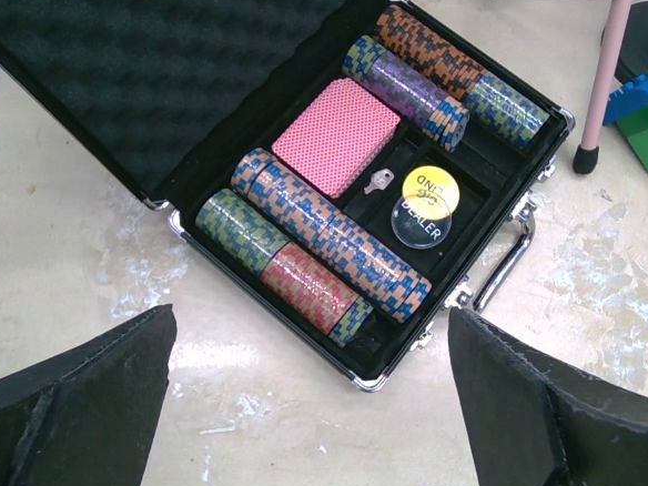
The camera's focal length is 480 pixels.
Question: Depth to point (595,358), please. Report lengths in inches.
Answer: The camera depth at point (595,358) is 15.4 inches.

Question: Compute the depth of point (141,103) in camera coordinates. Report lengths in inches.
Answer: The distance from the camera to point (141,103) is 12.8 inches.

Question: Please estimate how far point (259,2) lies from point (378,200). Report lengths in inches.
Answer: The distance separating point (259,2) and point (378,200) is roughly 7.1 inches.

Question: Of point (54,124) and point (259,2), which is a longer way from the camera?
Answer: Comparing point (54,124) with point (259,2), the object at greater depth is point (54,124).

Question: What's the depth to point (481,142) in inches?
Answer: Point (481,142) sits 16.7 inches from the camera.

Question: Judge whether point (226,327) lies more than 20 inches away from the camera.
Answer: Nope

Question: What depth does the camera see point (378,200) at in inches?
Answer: From the viewpoint of this photo, point (378,200) is 16.1 inches away.

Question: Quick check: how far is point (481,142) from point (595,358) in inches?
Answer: The real-world distance between point (481,142) and point (595,358) is approximately 8.2 inches.

